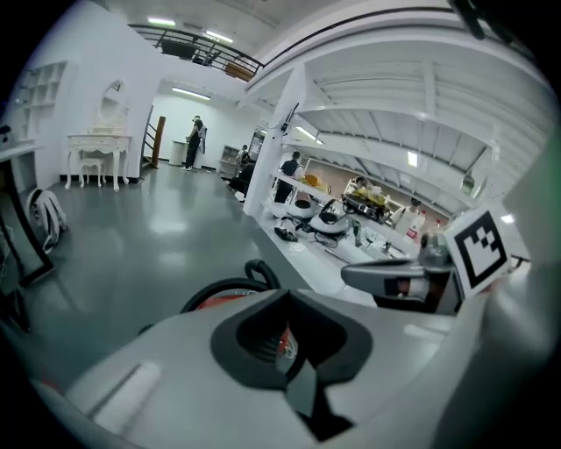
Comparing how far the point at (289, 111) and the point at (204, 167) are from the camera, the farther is the point at (204, 167).
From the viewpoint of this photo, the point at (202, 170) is 3.90 metres away.
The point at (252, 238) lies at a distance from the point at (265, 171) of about 0.92 metres.
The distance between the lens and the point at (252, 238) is 1.47 metres.
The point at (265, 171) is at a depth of 1.71 metres.
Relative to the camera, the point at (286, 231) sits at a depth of 2.08 metres.
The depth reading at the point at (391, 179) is 1.05 metres.
